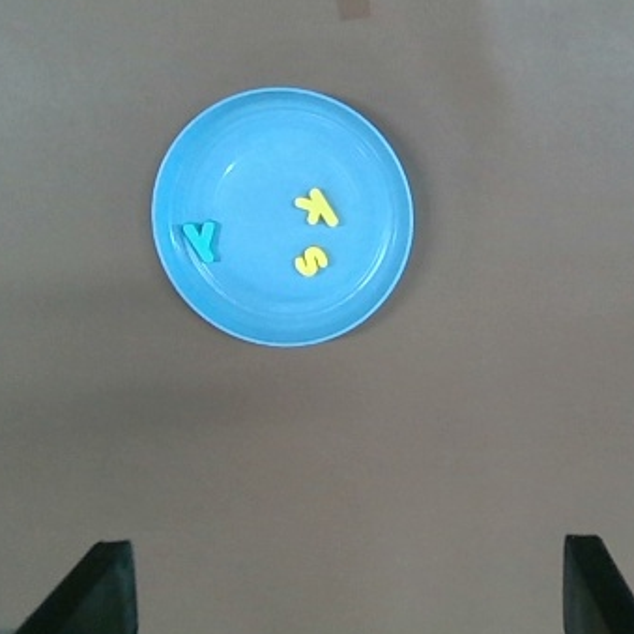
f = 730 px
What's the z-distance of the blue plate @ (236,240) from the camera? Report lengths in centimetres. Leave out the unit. 57.2
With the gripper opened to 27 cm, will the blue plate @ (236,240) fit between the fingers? Yes
